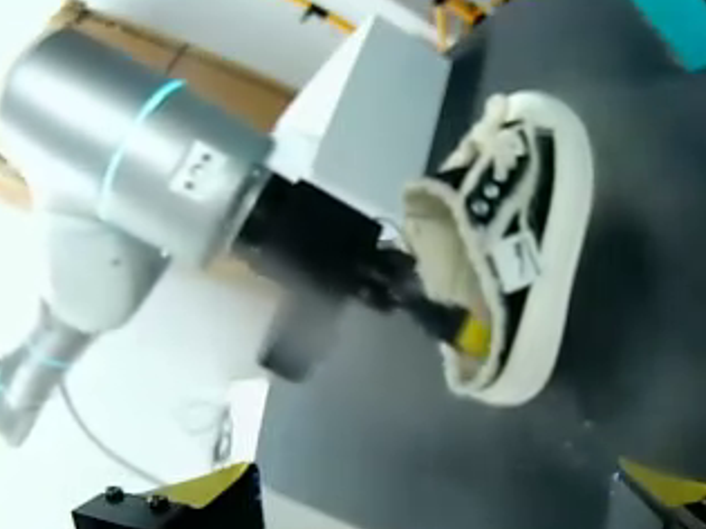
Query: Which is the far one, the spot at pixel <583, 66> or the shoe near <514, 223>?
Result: the spot at pixel <583, 66>
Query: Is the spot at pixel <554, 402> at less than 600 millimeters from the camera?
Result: yes
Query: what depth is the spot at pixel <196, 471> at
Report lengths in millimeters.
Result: around 1493 millimeters
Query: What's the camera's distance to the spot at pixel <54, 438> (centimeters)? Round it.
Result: around 129 centimeters
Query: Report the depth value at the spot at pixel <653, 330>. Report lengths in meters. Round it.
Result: around 0.24 meters
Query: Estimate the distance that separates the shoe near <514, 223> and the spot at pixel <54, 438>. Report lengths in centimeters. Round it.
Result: around 160 centimeters
